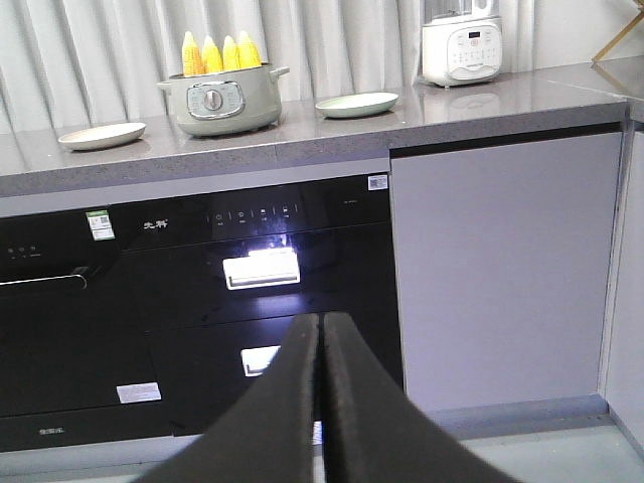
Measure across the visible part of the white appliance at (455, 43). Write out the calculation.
True size ≈ 21.2 cm
Opposite edges: (423, 43), (501, 43)
Apparent size = 501 - 423 = 78 px
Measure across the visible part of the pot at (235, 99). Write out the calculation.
True size ≈ 23.7 cm
Opposite edges: (173, 107), (279, 94)
Apparent size = √((279 - 173)² + (107 - 94)²) = 107 px
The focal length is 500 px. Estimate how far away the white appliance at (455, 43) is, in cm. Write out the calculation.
Distance = focal length × true size / apparent size = 500 × 21.2 / 78 = 135.9 cm
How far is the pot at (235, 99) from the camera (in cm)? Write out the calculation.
Distance = focal length × true size / apparent size = 500 × 23.7 / 107 = 110.7 cm
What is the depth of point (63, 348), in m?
1.177
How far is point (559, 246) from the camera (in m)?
1.082
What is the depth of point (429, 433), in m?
0.071
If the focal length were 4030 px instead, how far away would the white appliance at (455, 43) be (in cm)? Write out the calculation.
Distance = focal length × true size / apparent size = 4030 × 21.2 / 78 = 1095.3 cm
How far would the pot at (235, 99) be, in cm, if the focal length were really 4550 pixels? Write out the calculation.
Distance = focal length × true size / apparent size = 4550 × 23.7 / 107 = 1007.8 cm
